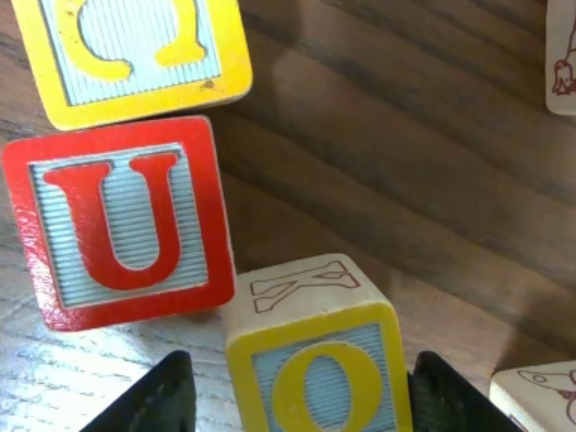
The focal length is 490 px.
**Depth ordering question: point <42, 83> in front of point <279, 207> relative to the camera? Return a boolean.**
true

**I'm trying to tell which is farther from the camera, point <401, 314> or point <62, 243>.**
point <401, 314>

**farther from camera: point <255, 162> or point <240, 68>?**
point <255, 162>

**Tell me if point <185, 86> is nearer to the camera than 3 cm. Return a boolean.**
false

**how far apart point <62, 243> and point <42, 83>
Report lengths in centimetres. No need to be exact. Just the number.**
2

